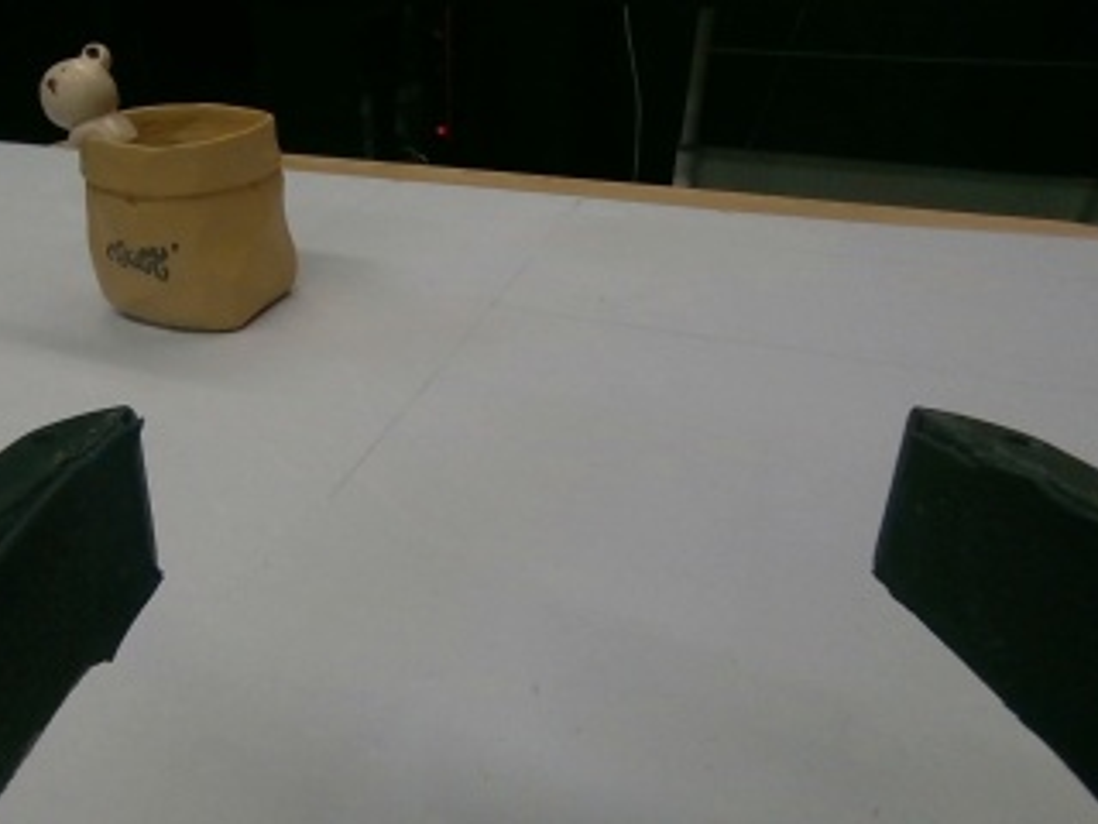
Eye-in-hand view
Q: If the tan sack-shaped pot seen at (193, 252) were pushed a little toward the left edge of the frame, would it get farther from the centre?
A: yes
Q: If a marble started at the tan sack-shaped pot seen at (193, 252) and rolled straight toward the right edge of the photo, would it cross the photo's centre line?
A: yes
